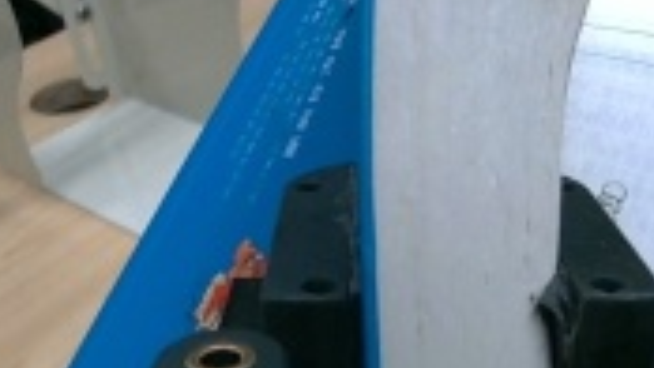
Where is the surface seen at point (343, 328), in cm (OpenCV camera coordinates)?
(0.2, 1.4, 8.0)

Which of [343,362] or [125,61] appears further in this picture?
[125,61]

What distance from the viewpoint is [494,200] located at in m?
0.082

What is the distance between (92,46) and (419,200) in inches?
17.23

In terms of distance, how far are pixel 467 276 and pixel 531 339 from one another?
0.011m

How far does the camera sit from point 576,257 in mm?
87

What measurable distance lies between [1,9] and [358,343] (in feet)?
0.981

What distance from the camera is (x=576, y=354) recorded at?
80mm

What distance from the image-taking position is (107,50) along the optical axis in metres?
0.475

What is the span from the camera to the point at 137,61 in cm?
46.2

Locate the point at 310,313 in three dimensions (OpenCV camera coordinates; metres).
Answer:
(-0.002, 0.013, 0.080)

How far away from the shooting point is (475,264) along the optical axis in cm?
7.9

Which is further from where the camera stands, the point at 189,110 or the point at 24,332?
the point at 189,110

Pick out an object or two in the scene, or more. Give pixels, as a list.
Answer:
- blue cover (283,125)

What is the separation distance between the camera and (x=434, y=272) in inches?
3.01

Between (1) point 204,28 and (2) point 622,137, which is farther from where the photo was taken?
(1) point 204,28

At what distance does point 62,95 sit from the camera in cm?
50.2

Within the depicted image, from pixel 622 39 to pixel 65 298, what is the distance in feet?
0.858
